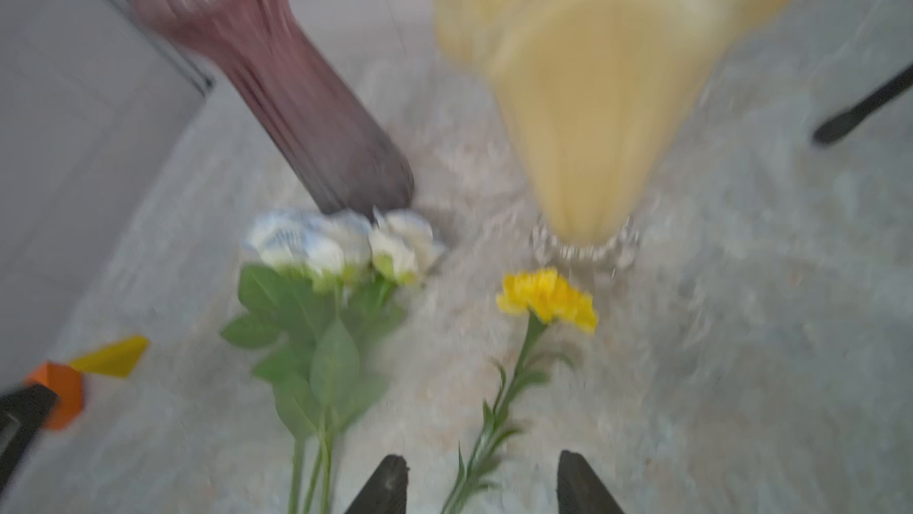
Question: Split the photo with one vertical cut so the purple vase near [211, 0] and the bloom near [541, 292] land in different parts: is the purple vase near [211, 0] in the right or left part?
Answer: left

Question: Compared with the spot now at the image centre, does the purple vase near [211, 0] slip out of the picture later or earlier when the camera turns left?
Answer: later

